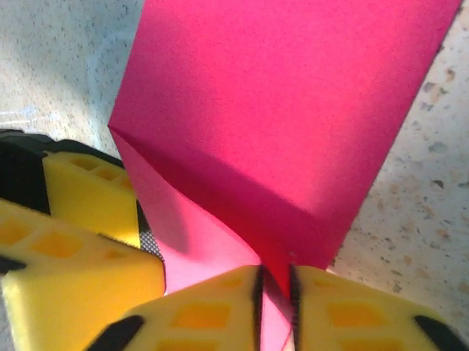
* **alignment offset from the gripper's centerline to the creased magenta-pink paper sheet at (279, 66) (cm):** 0.1 right / 5.4 up
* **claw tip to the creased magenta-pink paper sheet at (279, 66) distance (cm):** 6.1
